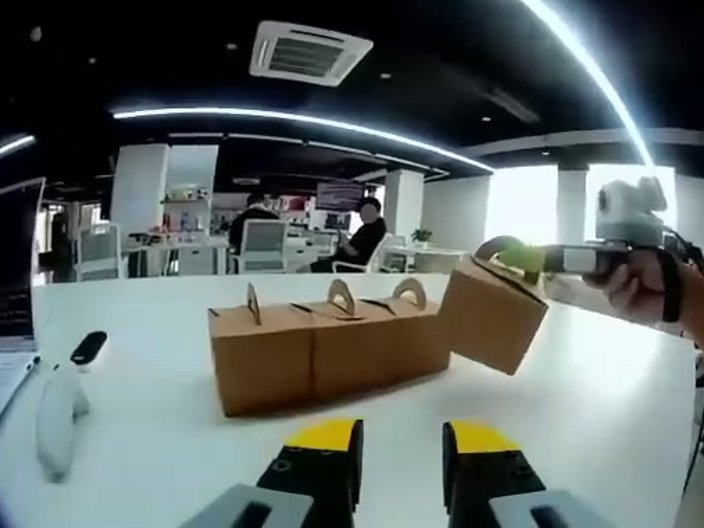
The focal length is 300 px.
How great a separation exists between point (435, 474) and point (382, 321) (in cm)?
16.5

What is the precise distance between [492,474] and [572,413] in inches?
11.10

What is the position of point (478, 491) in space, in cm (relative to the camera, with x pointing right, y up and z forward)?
(2.9, -5.6, 5.2)

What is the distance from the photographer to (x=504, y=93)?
101.78 inches

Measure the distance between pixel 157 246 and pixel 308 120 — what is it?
2453 millimetres

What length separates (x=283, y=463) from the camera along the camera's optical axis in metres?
0.070

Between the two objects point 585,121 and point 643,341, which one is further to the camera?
point 585,121

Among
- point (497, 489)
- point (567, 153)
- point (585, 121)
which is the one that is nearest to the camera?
point (497, 489)

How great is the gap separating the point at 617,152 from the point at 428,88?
3007 millimetres

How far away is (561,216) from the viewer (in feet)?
12.278

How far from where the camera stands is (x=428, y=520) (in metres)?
0.128

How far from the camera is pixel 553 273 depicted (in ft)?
0.737

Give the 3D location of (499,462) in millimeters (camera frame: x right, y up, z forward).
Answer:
(41, -57, 63)

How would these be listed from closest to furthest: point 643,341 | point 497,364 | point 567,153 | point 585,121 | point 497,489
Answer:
point 497,489 → point 497,364 → point 643,341 → point 585,121 → point 567,153

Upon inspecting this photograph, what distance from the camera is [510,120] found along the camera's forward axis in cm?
320.9

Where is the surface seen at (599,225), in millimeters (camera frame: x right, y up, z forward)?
(257, 48, 228)

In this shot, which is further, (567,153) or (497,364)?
(567,153)

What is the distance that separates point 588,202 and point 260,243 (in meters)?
4.517

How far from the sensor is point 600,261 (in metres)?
0.192

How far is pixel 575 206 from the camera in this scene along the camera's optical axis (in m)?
3.542

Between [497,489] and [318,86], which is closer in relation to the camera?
[497,489]

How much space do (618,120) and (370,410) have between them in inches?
165.53

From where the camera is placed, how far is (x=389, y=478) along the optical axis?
172 millimetres
